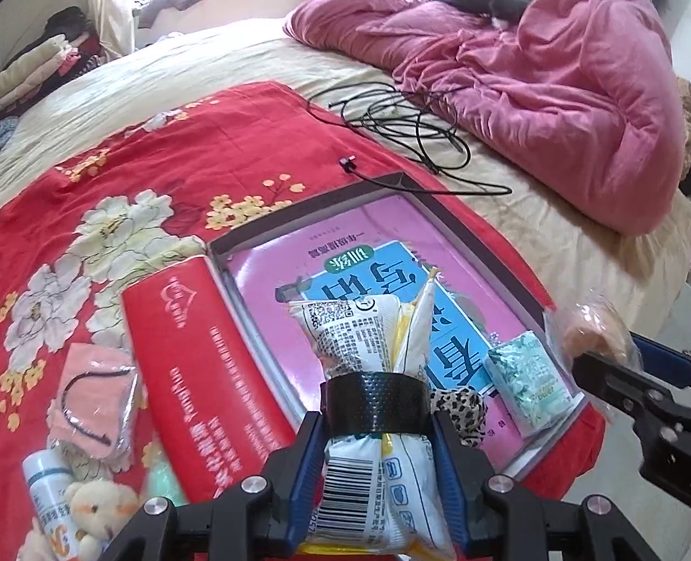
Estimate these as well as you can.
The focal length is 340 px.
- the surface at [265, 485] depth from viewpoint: 3 inches
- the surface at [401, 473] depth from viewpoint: 3 inches
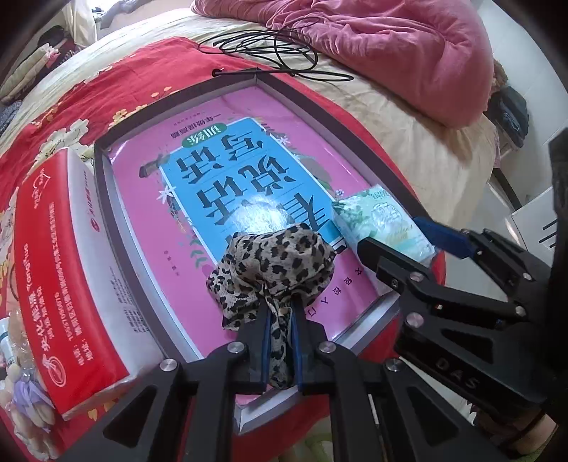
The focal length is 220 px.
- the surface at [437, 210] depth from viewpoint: 9 inches
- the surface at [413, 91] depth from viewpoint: 10 inches
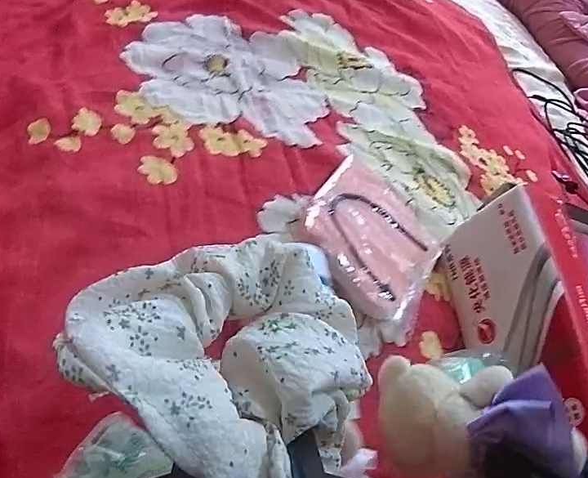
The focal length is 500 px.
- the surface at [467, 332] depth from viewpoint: 13 inches
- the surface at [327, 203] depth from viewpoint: 12 inches
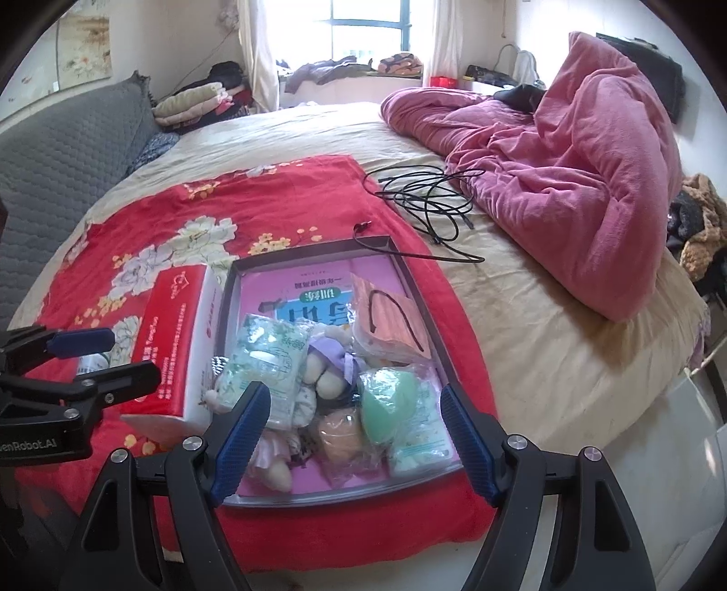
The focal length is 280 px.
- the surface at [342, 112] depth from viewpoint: 48 inches
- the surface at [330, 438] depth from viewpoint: 8 inches
